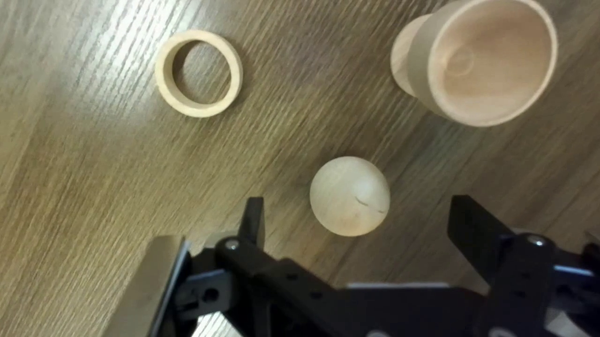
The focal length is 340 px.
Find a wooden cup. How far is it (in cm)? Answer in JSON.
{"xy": [476, 49], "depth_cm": 13.4}
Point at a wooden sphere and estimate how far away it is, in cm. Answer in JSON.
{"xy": [348, 186], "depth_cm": 16.7}
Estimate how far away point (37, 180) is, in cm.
19.7
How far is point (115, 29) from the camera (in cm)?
17.0
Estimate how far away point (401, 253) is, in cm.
22.0
